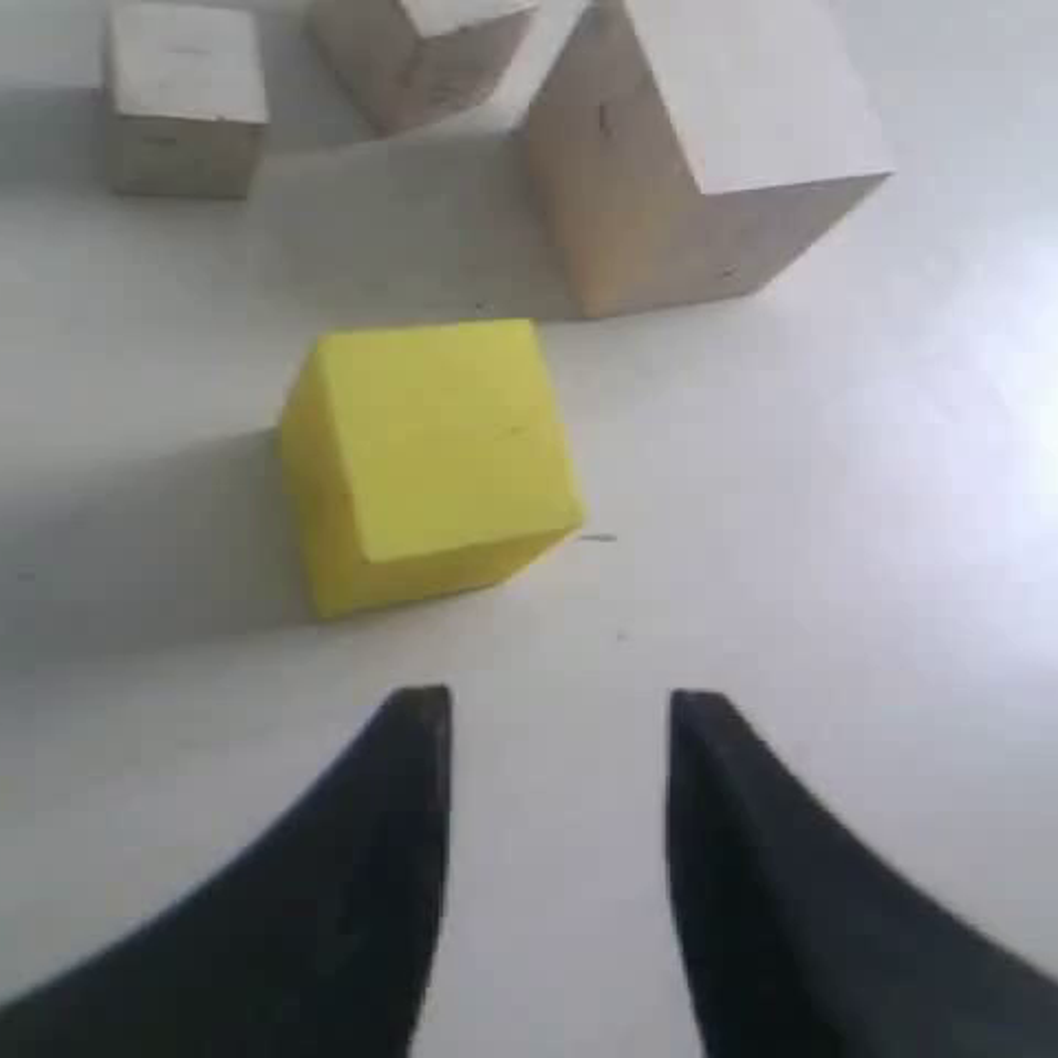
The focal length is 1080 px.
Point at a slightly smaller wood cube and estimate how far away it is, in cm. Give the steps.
Pixel: (184, 78)
Edge pixels: (109, 101), (265, 101)
Apparent size = 265 - 109 = 156 px
Physical size ≈ 4.1 cm
Depth = focal length × physical size / apparent size = 1080 × 4.1 / 156 = 28.4 cm
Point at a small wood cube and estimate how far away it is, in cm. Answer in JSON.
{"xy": [704, 133], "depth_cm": 31.8}
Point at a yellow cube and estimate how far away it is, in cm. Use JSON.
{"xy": [428, 474], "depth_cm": 26.5}
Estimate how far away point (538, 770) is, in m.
0.314
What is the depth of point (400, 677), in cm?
30.7
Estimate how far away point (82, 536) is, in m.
0.288
